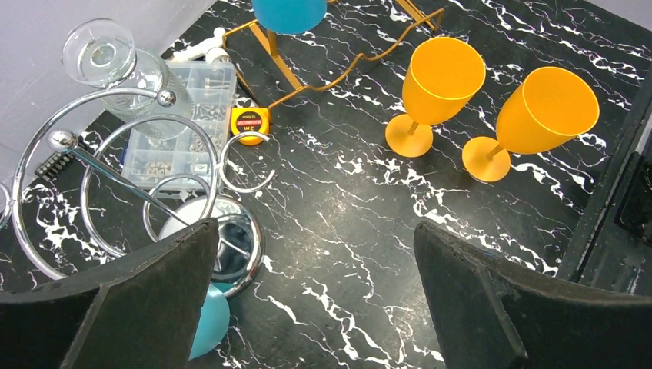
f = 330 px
How far forward along the gripper's axis does the chrome stand located at (243, 242) sit relative to the gripper's fingertips, in cm?
That'd be 15.2 cm.

Looking at the image, is the chrome stand located at (243, 242) situated on the gripper's left or right?
For the chrome stand located at (243, 242), it's left.

